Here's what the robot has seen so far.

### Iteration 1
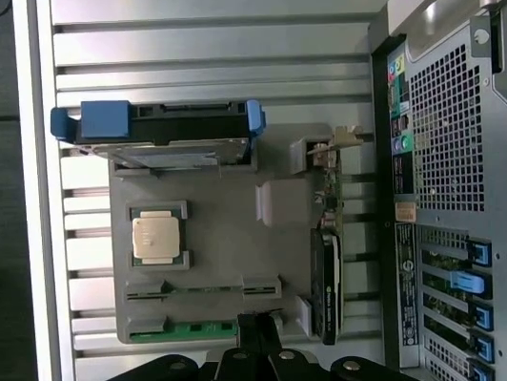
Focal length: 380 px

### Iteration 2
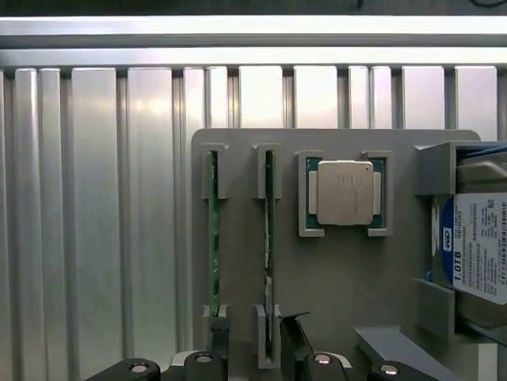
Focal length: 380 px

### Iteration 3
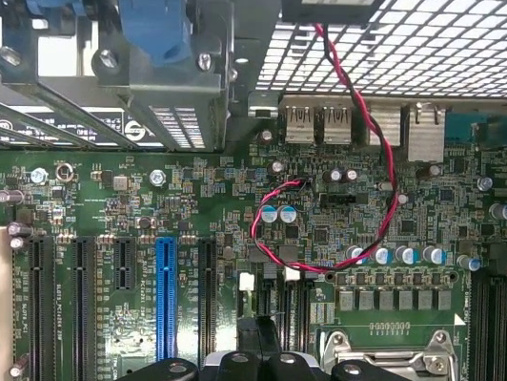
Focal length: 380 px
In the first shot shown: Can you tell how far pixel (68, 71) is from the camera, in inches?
Pixel (68, 71) sits about 14.4 inches away.
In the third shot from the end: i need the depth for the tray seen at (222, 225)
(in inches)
About 14.2 inches.
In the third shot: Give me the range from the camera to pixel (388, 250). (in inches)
Around 7.6 inches.
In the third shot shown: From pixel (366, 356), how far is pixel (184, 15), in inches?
roughly 7.2 inches
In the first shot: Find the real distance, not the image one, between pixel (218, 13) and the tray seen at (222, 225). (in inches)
Looks like 8.1 inches.
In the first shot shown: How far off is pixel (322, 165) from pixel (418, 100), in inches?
My estimate is 3.8 inches.
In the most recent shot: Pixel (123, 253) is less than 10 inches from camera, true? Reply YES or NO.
YES.
